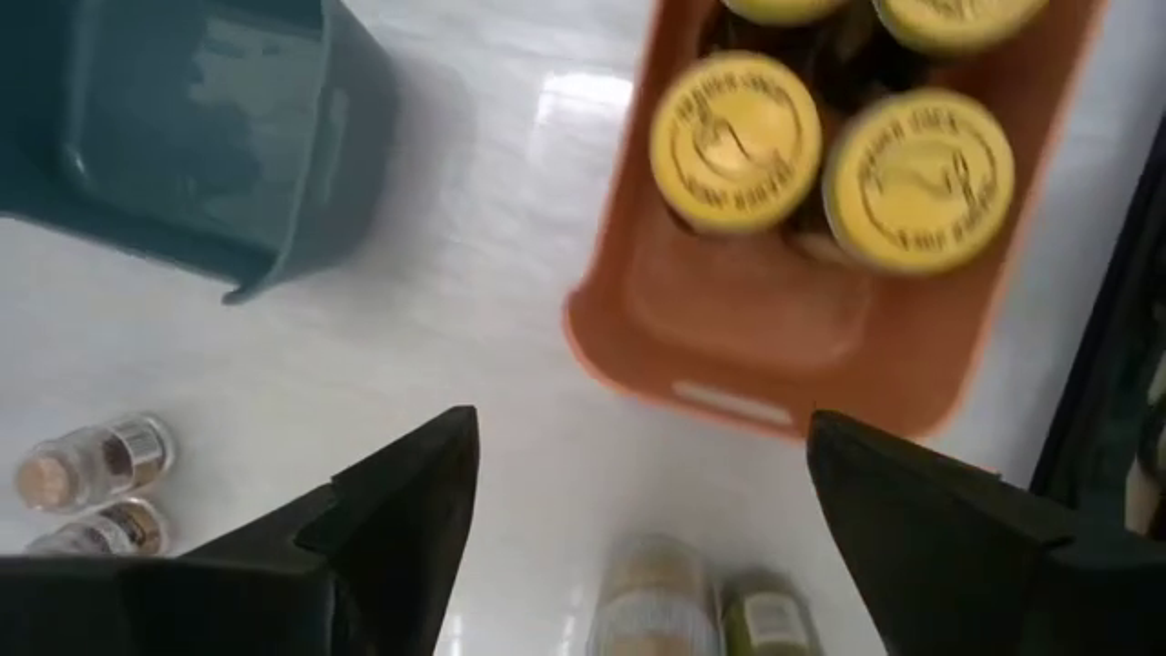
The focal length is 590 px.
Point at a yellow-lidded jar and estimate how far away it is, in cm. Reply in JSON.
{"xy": [735, 152], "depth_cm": 17.1}
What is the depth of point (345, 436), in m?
0.329
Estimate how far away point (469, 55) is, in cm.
29.1
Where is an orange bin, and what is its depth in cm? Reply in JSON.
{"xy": [751, 336], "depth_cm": 28.8}
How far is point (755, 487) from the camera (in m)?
0.301
